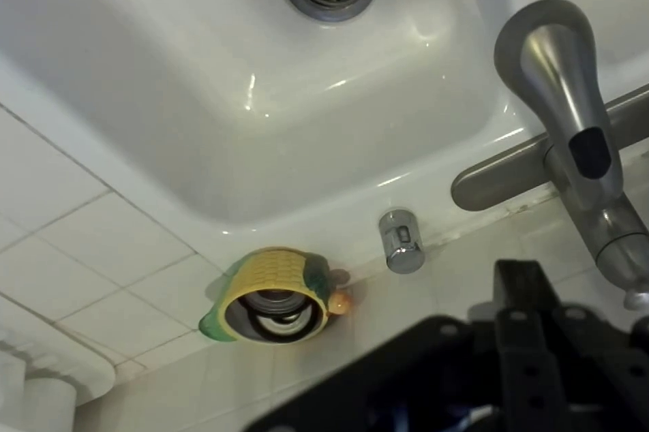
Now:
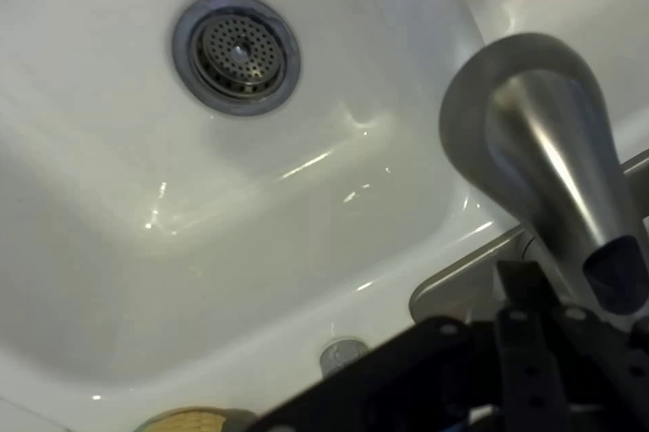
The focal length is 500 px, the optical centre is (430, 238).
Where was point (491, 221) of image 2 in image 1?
[523, 128]
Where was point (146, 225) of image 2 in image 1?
[245, 107]
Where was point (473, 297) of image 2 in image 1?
[504, 186]
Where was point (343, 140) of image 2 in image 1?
[407, 50]
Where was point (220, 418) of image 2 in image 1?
[302, 257]
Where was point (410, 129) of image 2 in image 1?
[465, 44]
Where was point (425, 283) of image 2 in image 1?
[465, 171]
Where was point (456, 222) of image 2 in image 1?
[495, 124]
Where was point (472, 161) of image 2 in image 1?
[508, 72]
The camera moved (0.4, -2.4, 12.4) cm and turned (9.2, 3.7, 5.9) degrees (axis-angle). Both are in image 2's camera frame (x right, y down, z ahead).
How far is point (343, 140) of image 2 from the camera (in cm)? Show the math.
Match in image 1: (407, 50)
Lens distortion: small
Corrected for the turn = (407, 50) rotated by (-9.2, -3.7, -5.9) degrees = (362, 141)
Parallax in x = 362 - 343 = 19 px
Pixels from centre = 362 - 430 = -68 px
Depth = (focal length * move right - pixels from centre * move ahead) / parallax = (500 * 0.4 - (-68) * 12.4) / 19 = (200 - (-843.2)) / 19 = 1043.2 / 19 = 54.9 cm
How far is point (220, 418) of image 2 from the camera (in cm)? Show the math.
Match in image 1: (302, 257)
Lens distortion: small
Corrected for the turn = (302, 257) rotated by (-9.2, -3.7, -5.9) degrees = (271, 355)
Parallax in y = 355 - 418 = -63 px
Pixels from centre = 355 - 238 = 117 px
Depth = (focal length * move down - pixels from centre * move ahead) / parallax = (500 * (-2.4) - 117 * 12.4) / (-63) = (-1200 - 1450.8) / (-63) = -2650.8 / (-63) = 42.1 cm
